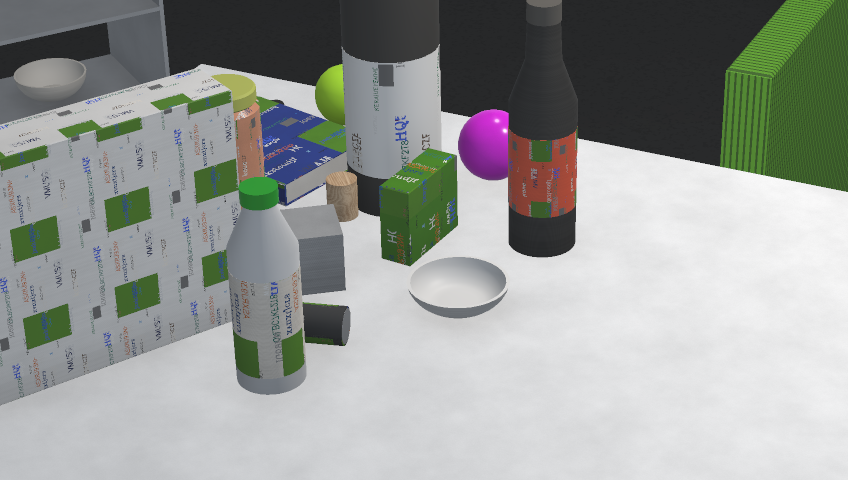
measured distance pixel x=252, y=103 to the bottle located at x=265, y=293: 0.28 m
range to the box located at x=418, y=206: 1.67 m
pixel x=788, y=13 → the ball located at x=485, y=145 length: 1.08 m
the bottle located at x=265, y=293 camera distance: 1.47 m
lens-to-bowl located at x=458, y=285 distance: 1.65 m
